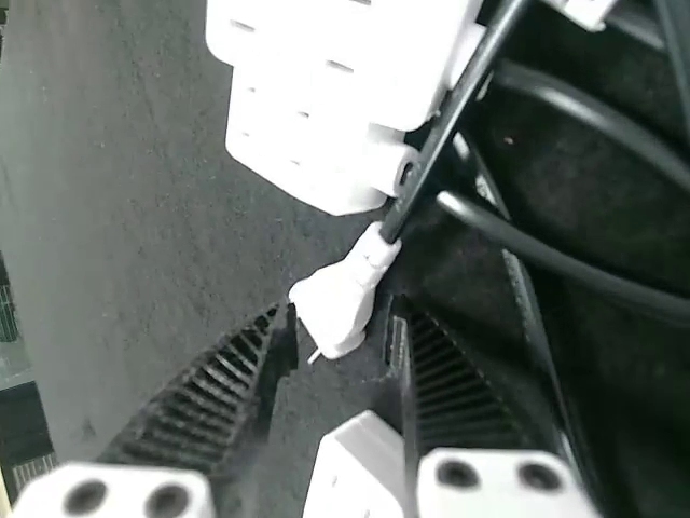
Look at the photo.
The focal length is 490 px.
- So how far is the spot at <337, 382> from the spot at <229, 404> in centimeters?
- around 7.7 cm
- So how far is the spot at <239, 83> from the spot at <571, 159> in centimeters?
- around 8.1 cm
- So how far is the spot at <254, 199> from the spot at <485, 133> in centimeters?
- around 10.0 cm
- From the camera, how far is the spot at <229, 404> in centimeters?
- around 9.3 cm
